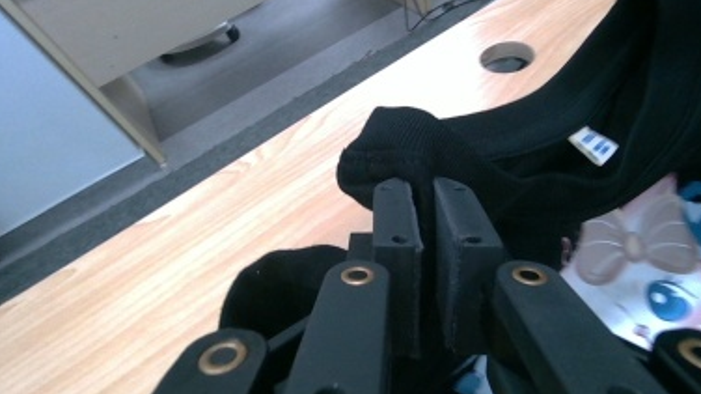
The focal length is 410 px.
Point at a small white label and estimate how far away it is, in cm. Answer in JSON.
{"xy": [597, 146], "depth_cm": 12.0}
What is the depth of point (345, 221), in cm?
30.3
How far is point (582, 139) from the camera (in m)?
0.12
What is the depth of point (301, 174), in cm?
34.7
